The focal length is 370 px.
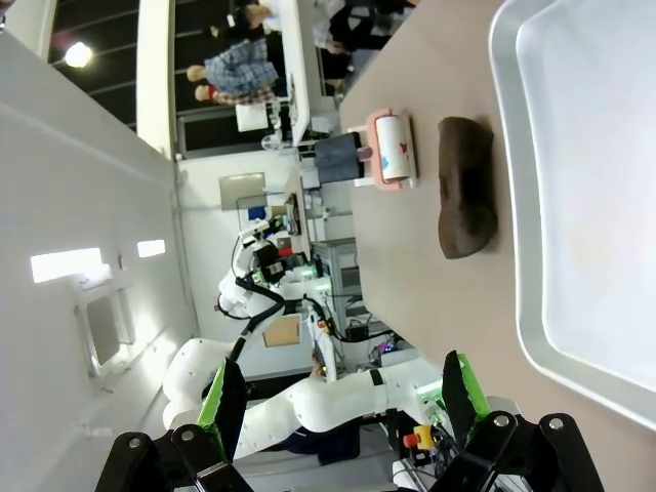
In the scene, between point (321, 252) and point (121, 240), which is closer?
point (321, 252)

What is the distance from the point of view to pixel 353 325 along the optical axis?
248.6 centimetres

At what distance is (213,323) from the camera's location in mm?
5937

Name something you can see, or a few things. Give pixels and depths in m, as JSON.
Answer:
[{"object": "cloth", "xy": [466, 185], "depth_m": 0.413}, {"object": "tray", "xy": [583, 206], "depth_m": 0.271}]

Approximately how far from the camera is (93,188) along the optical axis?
3001mm

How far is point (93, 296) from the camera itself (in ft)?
8.997

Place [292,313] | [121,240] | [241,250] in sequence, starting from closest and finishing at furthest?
[241,250], [292,313], [121,240]

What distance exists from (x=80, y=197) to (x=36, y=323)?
4.275ft

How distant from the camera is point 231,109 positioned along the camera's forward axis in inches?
238.59

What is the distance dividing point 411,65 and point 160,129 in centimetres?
594.5

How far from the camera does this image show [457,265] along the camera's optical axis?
0.525m

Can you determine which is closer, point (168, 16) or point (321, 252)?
point (321, 252)

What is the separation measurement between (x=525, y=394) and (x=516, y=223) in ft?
0.681

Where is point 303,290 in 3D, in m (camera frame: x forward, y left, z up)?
(2.425, 0.158, -0.243)

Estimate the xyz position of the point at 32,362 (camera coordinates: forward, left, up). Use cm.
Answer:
(170.5, 180.8, -66.7)

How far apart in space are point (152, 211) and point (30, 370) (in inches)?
131.93

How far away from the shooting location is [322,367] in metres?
2.844

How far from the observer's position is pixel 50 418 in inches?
67.84
